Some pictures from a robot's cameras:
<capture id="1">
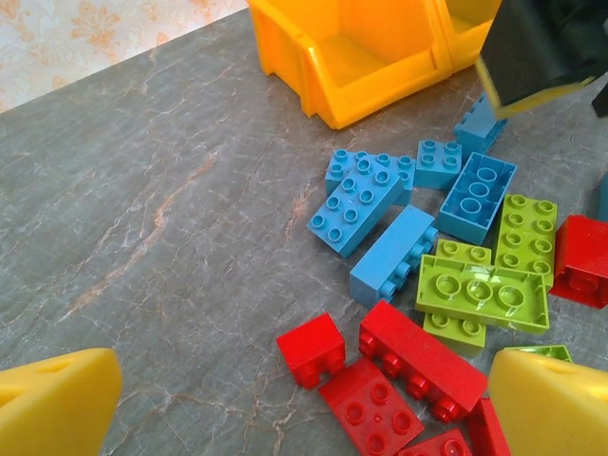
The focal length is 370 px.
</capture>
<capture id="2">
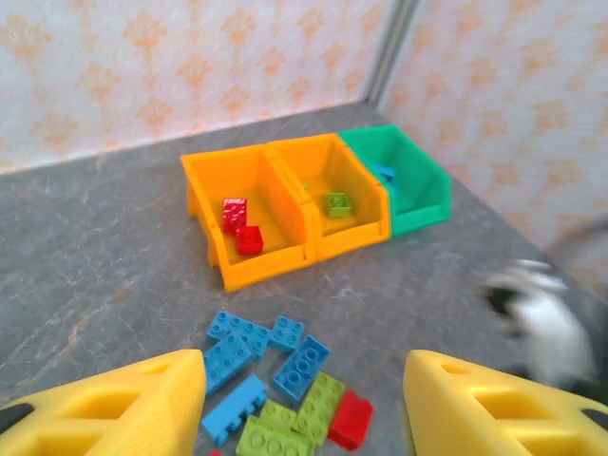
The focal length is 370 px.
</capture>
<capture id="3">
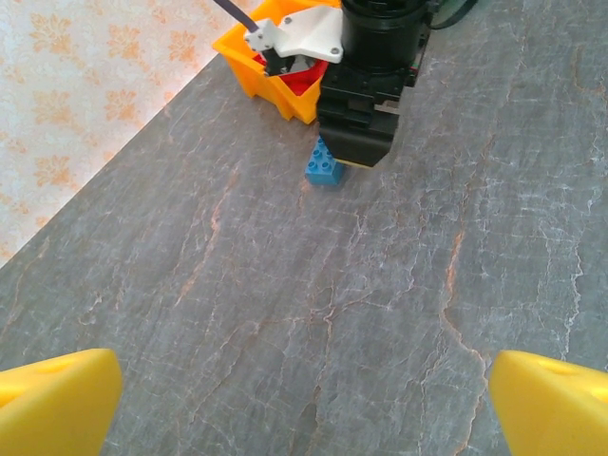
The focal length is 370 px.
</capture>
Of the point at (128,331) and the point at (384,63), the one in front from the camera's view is the point at (384,63).
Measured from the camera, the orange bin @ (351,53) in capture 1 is 40.6 centimeters away.
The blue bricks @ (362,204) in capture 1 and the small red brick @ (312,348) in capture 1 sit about 10.0 centimeters from each other.
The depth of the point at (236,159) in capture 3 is 47.3 centimeters.
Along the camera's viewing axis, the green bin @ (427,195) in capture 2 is 59.1 centimeters out.
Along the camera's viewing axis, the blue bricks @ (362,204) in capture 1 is 24.4 centimeters out.
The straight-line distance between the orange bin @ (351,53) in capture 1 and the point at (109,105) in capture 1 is 27.0 centimeters.
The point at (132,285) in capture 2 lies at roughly 43.2 centimeters from the camera.
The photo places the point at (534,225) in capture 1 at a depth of 23.1 centimeters.
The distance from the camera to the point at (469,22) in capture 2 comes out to 64.4 centimeters.
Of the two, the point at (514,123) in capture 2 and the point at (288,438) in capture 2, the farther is the point at (514,123) in capture 2.
